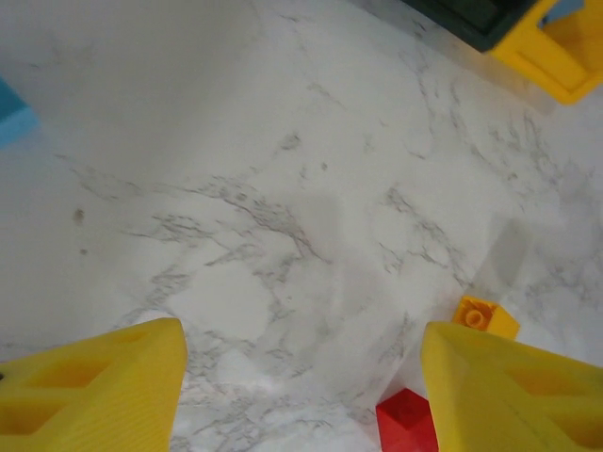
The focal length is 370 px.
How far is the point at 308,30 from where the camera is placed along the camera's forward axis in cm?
21.8

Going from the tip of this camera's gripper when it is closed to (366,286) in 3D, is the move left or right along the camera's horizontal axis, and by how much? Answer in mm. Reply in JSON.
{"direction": "right", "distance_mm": 44}

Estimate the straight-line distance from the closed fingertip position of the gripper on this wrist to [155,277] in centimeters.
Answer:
11.4

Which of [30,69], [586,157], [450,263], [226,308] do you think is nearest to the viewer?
[30,69]

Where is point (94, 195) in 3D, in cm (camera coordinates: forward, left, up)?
(16.8, 9.4, 1.3)

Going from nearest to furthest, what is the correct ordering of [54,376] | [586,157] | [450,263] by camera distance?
[54,376], [450,263], [586,157]

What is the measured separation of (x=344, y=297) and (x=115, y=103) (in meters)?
0.171

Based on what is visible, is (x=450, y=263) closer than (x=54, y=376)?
No

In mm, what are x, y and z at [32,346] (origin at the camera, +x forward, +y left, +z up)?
(159, 117, -53)

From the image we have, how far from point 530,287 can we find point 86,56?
0.397 metres

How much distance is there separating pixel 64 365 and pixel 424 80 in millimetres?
274

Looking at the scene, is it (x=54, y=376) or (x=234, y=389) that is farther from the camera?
(x=234, y=389)

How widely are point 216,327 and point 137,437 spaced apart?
0.131 metres

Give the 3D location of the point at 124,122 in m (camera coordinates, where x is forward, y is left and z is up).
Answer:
(0.172, 0.083, 0.048)

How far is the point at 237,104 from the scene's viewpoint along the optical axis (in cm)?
19.9

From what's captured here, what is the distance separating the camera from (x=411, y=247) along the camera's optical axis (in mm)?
270

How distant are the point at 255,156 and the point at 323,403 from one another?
0.534 ft

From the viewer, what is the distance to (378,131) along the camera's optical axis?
249 mm

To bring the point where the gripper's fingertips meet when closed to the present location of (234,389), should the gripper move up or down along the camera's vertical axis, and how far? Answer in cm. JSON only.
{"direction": "down", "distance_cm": 6.4}

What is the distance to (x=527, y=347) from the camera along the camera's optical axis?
7.5 cm

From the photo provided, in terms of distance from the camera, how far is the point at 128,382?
67mm

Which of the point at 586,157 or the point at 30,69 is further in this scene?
the point at 586,157

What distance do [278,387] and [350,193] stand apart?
5.05 inches

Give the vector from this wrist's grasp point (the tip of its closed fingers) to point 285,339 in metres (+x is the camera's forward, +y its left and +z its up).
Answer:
(0.127, 0.010, -0.040)

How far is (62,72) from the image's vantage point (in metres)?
0.159

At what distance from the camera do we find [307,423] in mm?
233

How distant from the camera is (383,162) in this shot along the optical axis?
0.253 meters
